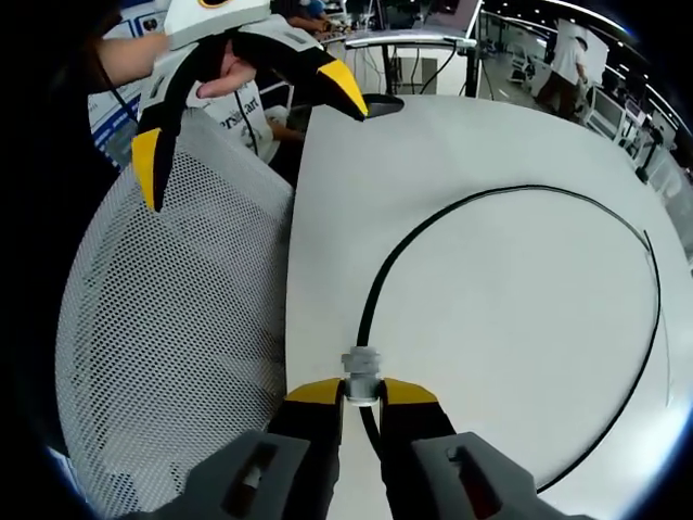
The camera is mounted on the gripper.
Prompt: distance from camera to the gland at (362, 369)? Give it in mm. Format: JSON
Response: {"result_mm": 107}

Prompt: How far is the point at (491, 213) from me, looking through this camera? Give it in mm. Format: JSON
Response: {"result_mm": 211}

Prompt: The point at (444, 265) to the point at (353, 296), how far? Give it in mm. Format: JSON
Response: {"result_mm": 85}

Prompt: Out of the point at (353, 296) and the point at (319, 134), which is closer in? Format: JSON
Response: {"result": "point at (353, 296)"}

